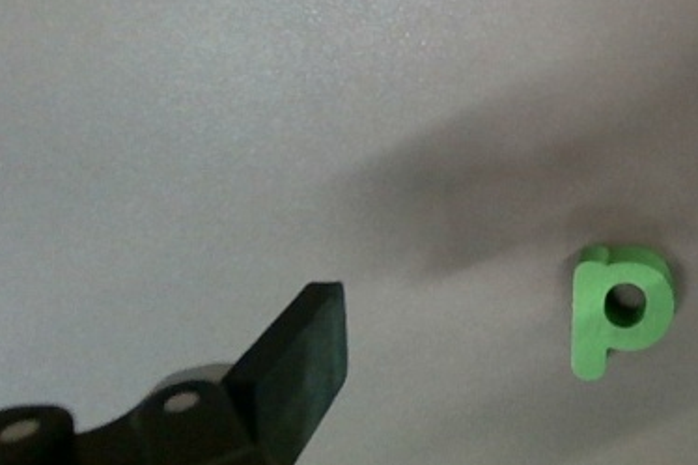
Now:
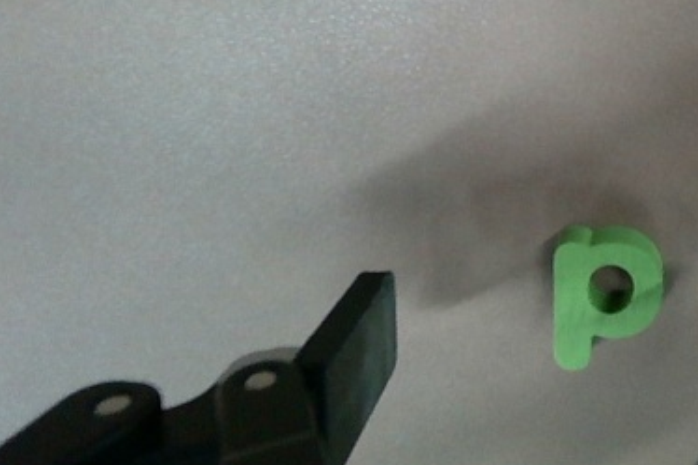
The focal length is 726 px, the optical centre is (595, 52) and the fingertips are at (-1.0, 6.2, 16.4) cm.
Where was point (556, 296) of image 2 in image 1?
[574, 309]
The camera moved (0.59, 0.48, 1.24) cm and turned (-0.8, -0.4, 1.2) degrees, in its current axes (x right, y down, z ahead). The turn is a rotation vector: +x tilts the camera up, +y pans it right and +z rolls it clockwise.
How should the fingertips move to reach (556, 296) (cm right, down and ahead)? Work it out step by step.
In image 1: (574, 309)
Lens distortion: small
Without the rotation = (574, 309) rotated by (0.8, 0.4, -1.2) degrees = (584, 298)
Shift in x = 584 − 556 = 28 px
Pixels from centre = 584 − 595 = -11 px
Depth = (focal length × move right − pixels from centre × move ahead) / shift = (726 × 0.59 − (-11) × 1.24) / 28 = (428.34 − (-13.64)) / 28 = 441.98 / 28 = 15.8 cm
Right of the camera = (x − centre x) × depth / focal length = (556 − 595) × 15.8 / 726 = -0.8 cm
Down from the camera = (y − centre y) × depth / focal length = (296 − 52) × 15.8 / 726 = 5.3 cm
Offset = (right, down, depth) − fingertips = (-0.8, 5.3, 15.8) − (-1.0, 6.2, 16.4) = (0.2, -0.9, -0.6) cm
Between the fingers? yes
